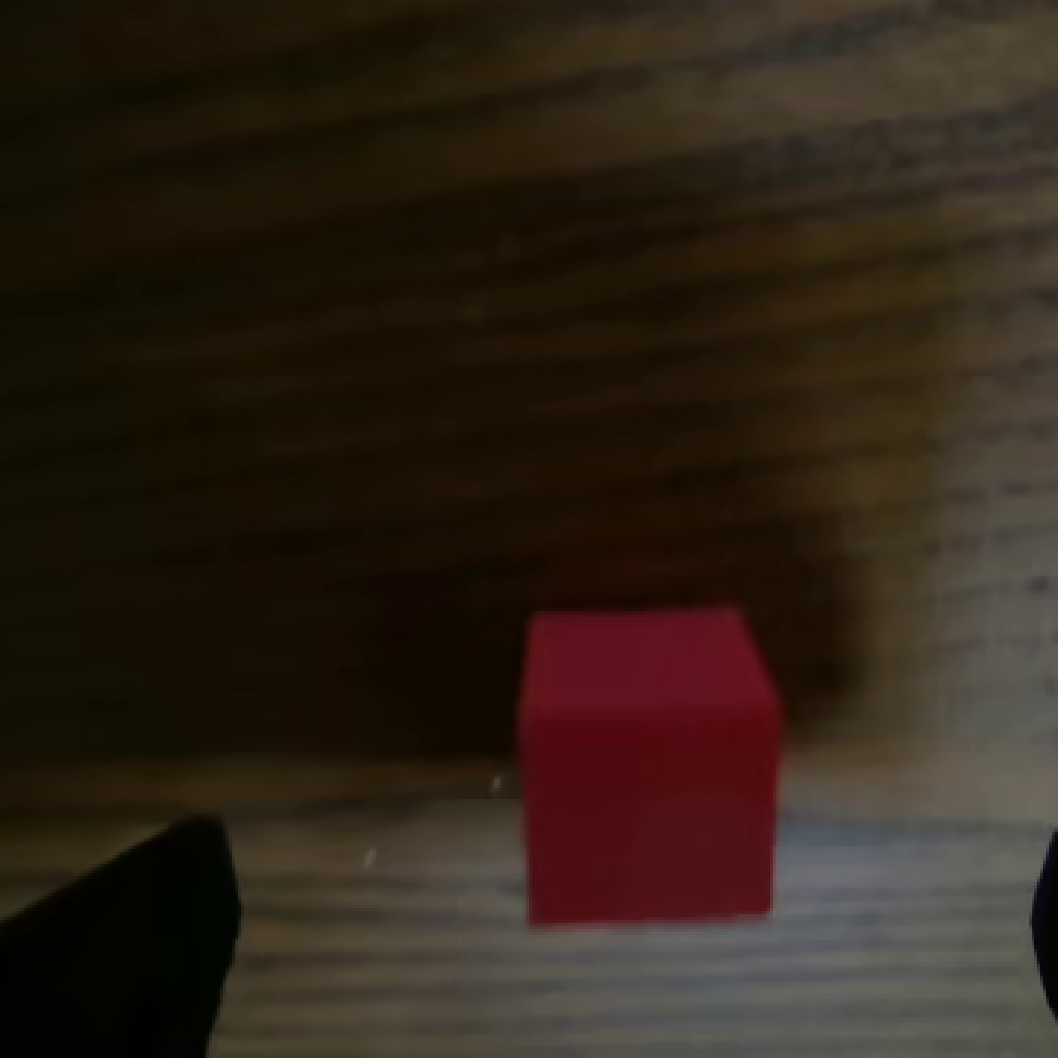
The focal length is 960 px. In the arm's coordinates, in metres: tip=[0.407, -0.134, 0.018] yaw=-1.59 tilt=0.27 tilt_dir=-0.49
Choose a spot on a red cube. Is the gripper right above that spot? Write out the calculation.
Red cube: at (645, 768)
Spot straight below the gripper: (625, 883)
Error right in the picture ≈ 0.002 m
Error up in the picture ≈ 0.014 m
Picture right, in the arm's axes = (cos(yaw), sin(yaw)) = (cos(-1.59), sin(-1.59)) = (-0.019, -1.000)
Picture up, in the arm's axes = (-sin(yaw), cos(yaw)) = (1.000, -0.019)
Move = error right × picture right + error up × picture up = 0.002 × (-0.019, -1.000) + 0.014 × (1.000, -0.019) = (0.014, -0.002) m
Target = tip + move = (0.407, -0.134) + (0.014, -0.002) = (0.421, -0.136) m
Distance to move = √(0.014² + (-0.002)²) = 0.014 m
Lined up (within 0.02 m)? 0.014 < 0.02, so yes
